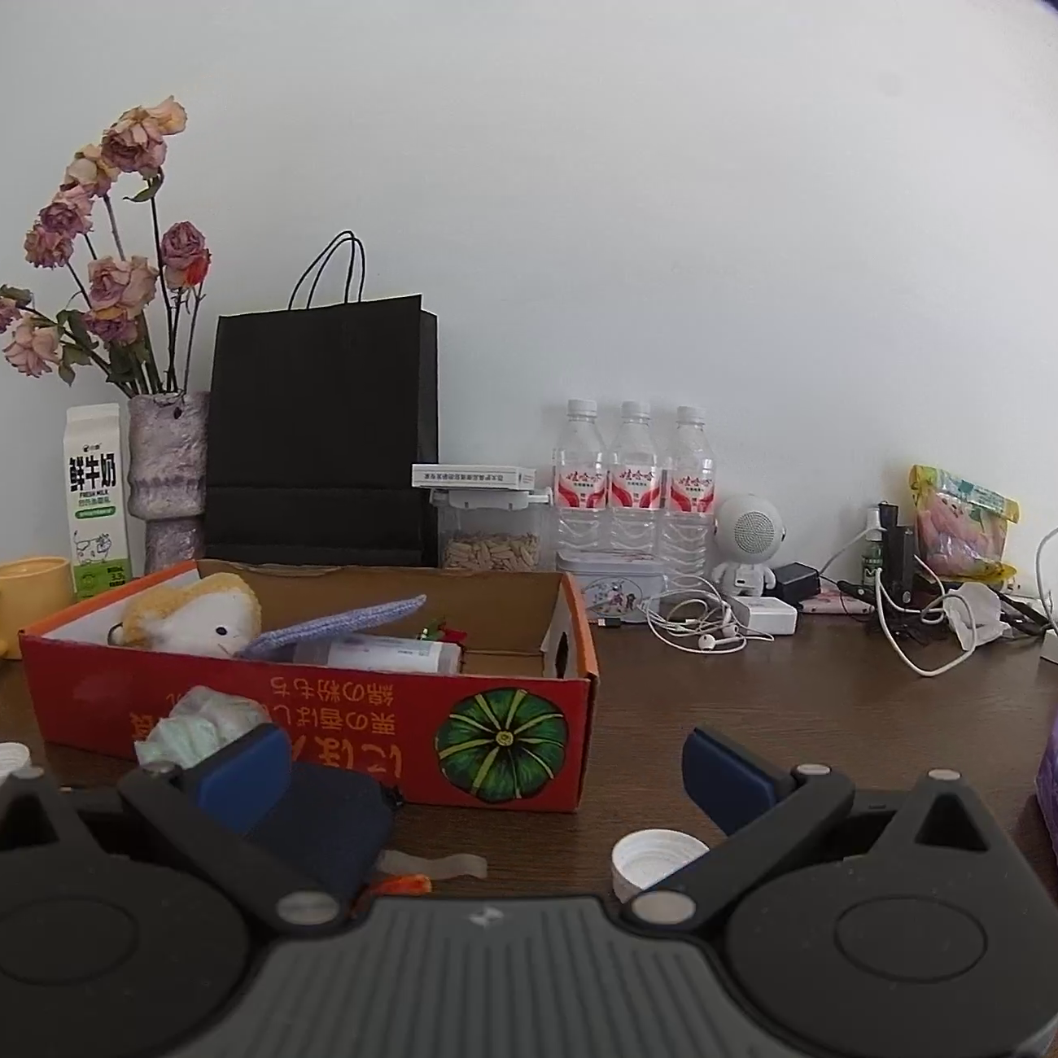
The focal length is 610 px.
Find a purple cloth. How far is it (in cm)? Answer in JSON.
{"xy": [273, 644], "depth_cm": 25.8}
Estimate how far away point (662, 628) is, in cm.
57.6
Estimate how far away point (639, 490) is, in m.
0.650
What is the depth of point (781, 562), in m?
0.704
